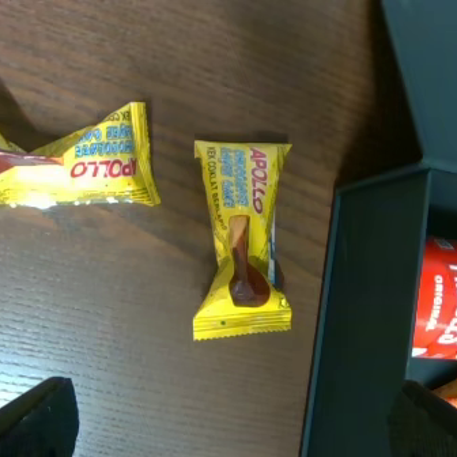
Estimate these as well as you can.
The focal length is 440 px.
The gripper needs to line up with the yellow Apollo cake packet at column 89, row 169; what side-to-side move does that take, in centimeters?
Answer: left 6.6 cm
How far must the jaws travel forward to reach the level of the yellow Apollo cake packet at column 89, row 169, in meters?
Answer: approx. 0.131 m
